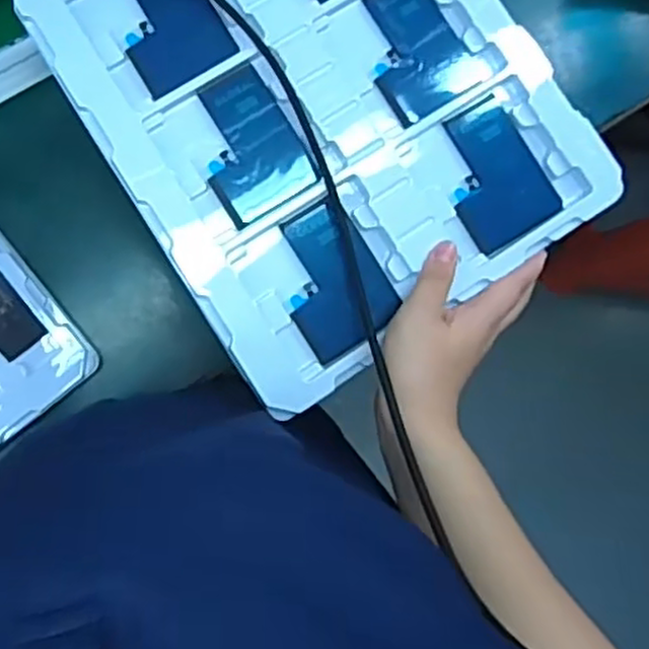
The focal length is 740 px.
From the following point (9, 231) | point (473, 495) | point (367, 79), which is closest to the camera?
point (473, 495)

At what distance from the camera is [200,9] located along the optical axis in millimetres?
456

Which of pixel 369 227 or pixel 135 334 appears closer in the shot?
pixel 369 227

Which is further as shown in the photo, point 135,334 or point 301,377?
point 135,334

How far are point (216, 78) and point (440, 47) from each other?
152 mm

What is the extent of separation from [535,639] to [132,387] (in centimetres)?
35.0

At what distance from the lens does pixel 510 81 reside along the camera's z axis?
493mm

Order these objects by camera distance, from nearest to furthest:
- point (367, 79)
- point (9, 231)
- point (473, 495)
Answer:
point (473, 495), point (367, 79), point (9, 231)

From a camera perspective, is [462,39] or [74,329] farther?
[74,329]

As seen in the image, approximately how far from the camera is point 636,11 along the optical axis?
743 millimetres

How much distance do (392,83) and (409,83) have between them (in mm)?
11

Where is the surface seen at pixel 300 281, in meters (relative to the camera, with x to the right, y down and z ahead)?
(-0.016, -0.029, 0.472)

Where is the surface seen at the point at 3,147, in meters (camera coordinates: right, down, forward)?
(-0.274, -0.151, 0.590)

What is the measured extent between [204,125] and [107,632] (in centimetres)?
31.9

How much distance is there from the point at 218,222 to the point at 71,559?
24.9cm

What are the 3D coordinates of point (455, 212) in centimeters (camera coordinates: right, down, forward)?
(8.4, -7.6, 49.1)

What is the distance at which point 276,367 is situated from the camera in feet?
1.519

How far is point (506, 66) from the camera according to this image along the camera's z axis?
494mm

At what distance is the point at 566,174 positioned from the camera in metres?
0.504

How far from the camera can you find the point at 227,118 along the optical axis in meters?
0.461

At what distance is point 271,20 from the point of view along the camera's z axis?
0.460 metres

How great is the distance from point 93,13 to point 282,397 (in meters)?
0.272

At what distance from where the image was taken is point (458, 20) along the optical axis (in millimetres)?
490
